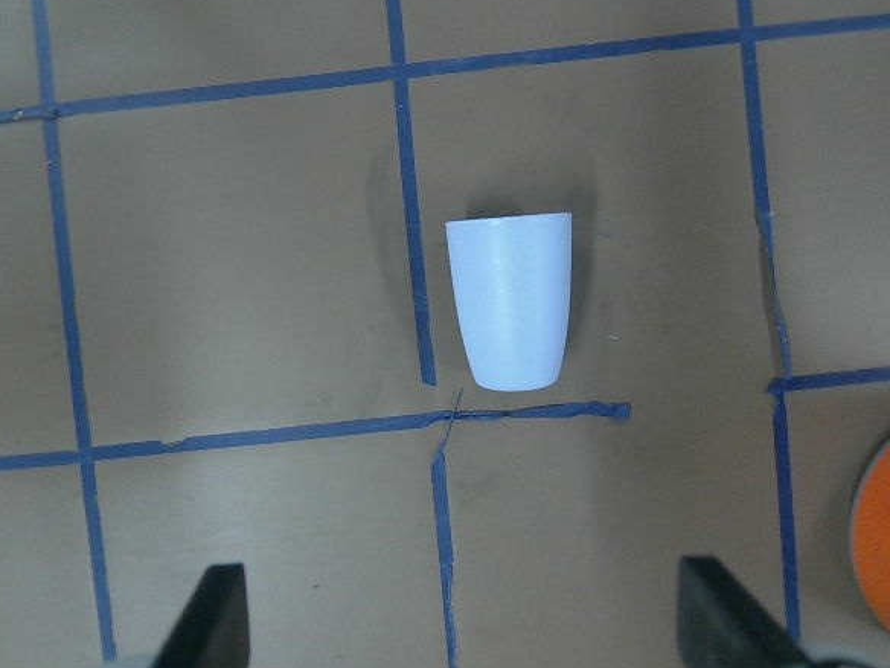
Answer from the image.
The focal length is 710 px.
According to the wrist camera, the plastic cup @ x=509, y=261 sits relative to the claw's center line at 6.6 cm up.
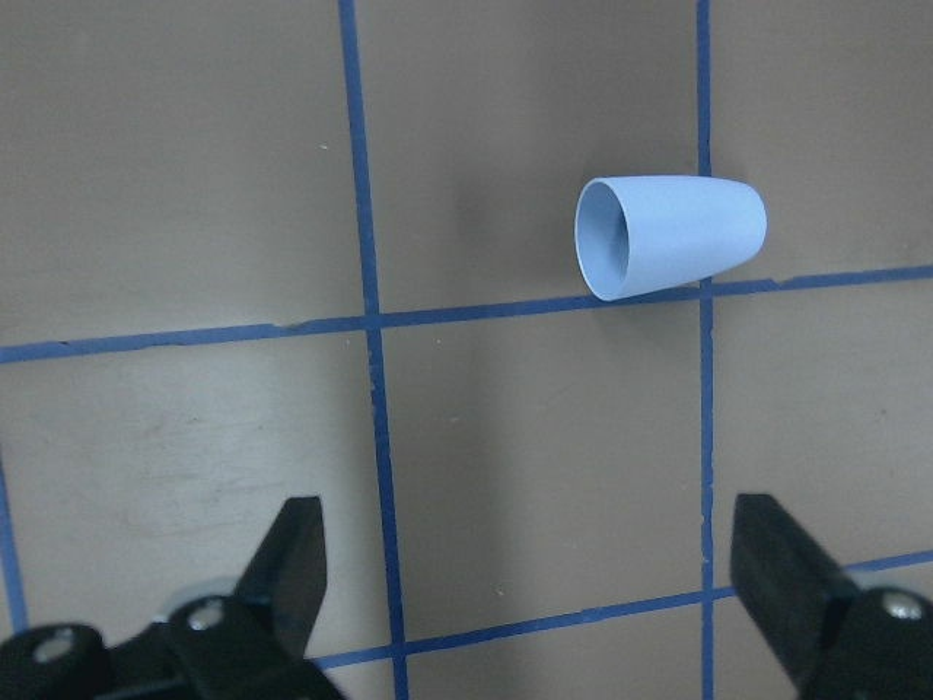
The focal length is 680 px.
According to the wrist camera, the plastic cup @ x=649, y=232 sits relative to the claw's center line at 5.4 cm up.
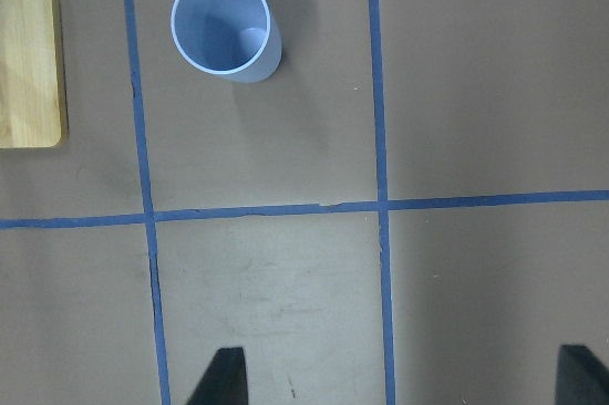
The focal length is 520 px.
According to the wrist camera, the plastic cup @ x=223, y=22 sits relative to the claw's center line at 16.1 cm up.
